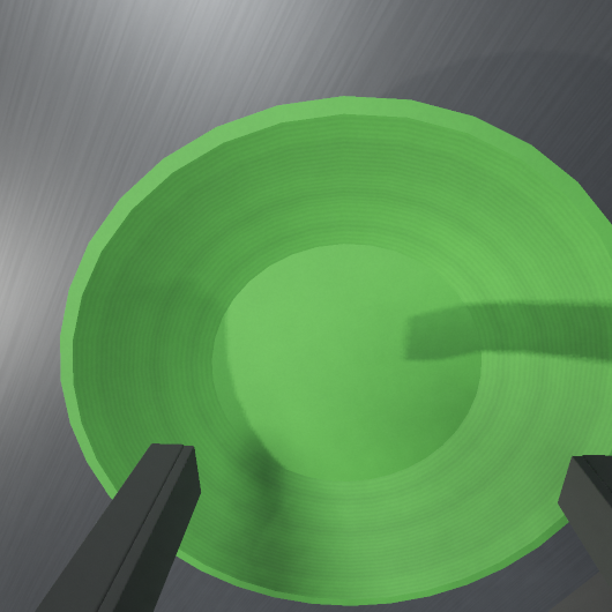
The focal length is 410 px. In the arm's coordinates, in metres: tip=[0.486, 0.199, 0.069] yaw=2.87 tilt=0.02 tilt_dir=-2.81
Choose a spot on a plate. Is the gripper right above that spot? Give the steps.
Plate: pixel (357, 345)
Going straight down, the gripper lands at: (365, 386)
Offset right in the image ≈ -0.003 m
Offset up in the image ≈ 0.014 m
Image right, in the arm's axes = (cos(yaw), sin(yaw)) = (cos(2.87), sin(2.87)) = (-0.963, 0.268)
Image up, in the arm's axes = (-sin(yaw), cos(yaw)) = (-0.268, -0.963)
Move = offset right × image right + offset up × image up = -0.003 × (-0.963, 0.268) + 0.014 × (-0.268, -0.963) = (-0.001, -0.014) m
Target = tip + move = (0.486, 0.199) + (-0.001, -0.014) = (0.485, 0.185) m
Length of the move = √((-0.001)² + (-0.014)²) = 0.014 m
Lined up (within 0.02 m)? 0.014 < 0.02, so yes
